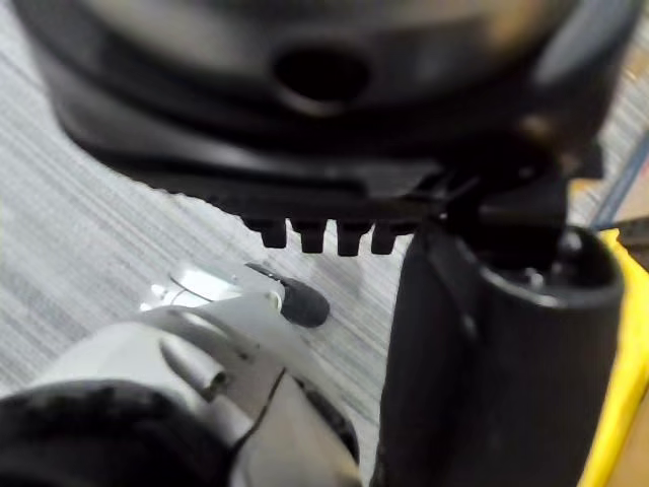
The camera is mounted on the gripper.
In the actual world, the point at (109, 344) is how far from the point at (613, 459)? Round it. Write numbers in words. Sixty centimetres.
nearer the camera? the point at (632, 32) or the point at (109, 344) The point at (632, 32).
Give the depth of the point at (113, 25) relative to the camera. Round it. Write numbers in words. Four centimetres.
How far back is the point at (62, 156) relative to the point at (613, 459), as seen by the camera? Round it. Write numbers in words. Thirteen centimetres.
